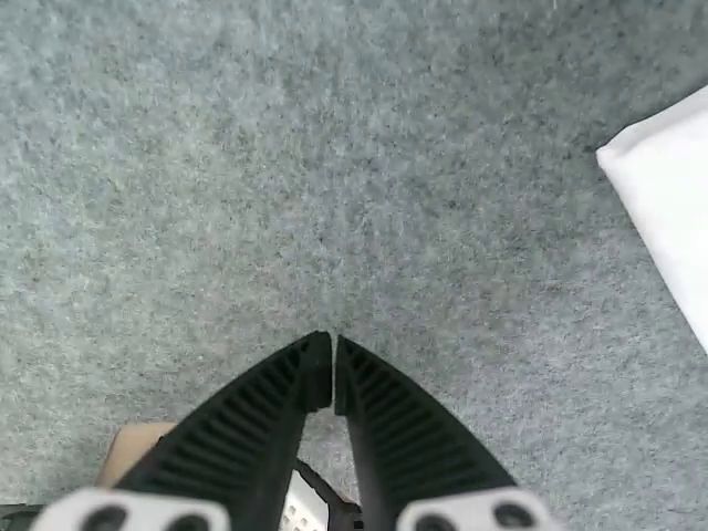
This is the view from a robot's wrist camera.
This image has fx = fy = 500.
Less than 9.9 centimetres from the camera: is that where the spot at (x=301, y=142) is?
no
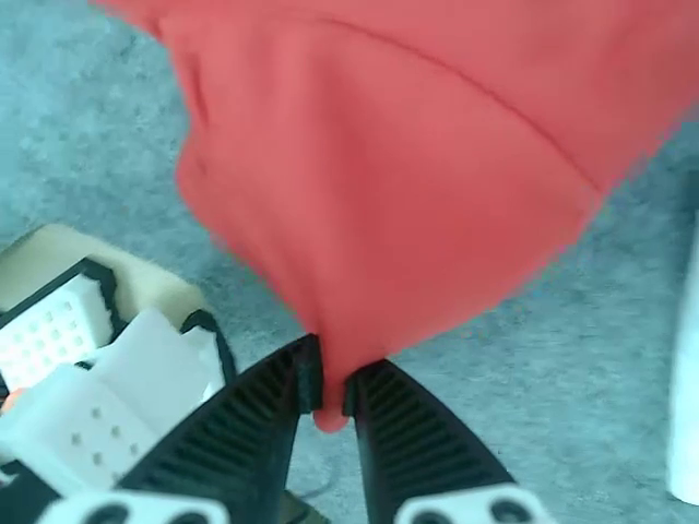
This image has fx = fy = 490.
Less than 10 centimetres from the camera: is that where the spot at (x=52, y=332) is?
no
